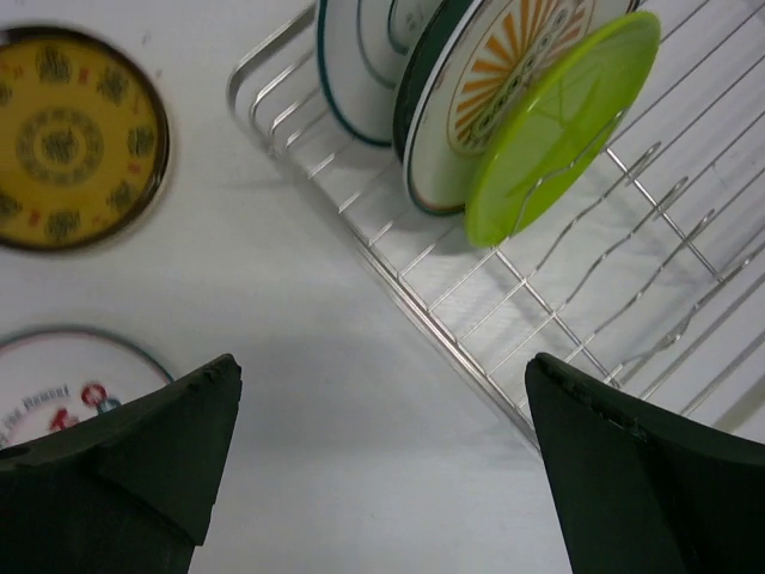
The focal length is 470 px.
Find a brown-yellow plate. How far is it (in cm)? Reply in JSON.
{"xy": [84, 118], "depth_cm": 30.8}
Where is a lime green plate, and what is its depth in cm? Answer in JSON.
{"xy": [556, 130], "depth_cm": 23.6}
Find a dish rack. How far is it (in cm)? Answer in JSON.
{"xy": [634, 281], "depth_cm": 34.5}
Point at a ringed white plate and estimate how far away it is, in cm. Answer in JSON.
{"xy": [67, 373], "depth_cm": 30.6}
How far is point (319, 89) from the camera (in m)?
0.336
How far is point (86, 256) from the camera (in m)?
0.318
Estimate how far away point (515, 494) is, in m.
0.331
